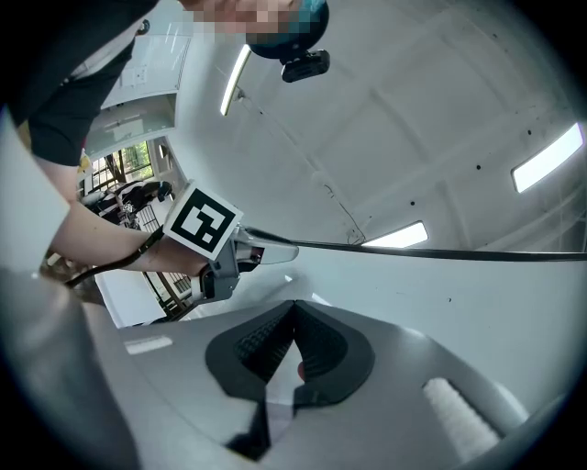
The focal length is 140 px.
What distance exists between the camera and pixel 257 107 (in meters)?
2.216

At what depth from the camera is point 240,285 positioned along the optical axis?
10.98 inches

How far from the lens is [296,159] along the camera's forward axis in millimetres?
2441

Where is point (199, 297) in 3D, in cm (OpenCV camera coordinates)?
(-16.1, 10.7, 19.3)

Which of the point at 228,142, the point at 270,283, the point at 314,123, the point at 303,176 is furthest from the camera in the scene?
the point at 228,142

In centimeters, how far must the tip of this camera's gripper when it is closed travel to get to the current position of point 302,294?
11.3

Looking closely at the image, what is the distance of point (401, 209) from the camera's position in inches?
67.87

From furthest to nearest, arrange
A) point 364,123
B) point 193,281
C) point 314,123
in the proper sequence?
point 314,123 → point 364,123 → point 193,281

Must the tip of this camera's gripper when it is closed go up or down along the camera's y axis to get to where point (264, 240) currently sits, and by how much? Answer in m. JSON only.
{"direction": "up", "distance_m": 0.044}

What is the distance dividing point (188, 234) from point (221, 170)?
11.670ft

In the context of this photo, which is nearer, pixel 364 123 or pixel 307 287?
pixel 307 287

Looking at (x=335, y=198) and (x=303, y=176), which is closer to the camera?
(x=335, y=198)

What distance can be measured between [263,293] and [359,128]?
2.371m

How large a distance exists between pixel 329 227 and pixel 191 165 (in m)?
3.240

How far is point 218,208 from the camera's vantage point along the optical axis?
5.66 inches

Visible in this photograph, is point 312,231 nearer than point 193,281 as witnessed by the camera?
No

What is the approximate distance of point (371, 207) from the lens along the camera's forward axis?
78.91 inches

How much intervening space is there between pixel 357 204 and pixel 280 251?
2.278 meters

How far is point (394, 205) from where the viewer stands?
175.9 cm

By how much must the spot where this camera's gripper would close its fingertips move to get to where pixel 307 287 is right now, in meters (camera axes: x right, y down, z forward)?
(0.027, 0.036, 0.113)

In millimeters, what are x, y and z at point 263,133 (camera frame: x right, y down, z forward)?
(-672, -2127, 2527)

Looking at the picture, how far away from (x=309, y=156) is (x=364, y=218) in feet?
4.836

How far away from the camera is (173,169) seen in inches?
166.15

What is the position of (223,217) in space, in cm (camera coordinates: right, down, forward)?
(-8.3, -1.9, 14.8)

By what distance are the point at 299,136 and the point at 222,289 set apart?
281.0 centimetres

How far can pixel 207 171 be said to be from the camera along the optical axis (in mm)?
2685

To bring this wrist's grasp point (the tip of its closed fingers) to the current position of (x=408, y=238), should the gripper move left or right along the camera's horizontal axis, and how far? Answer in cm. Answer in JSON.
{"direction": "right", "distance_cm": 107.5}
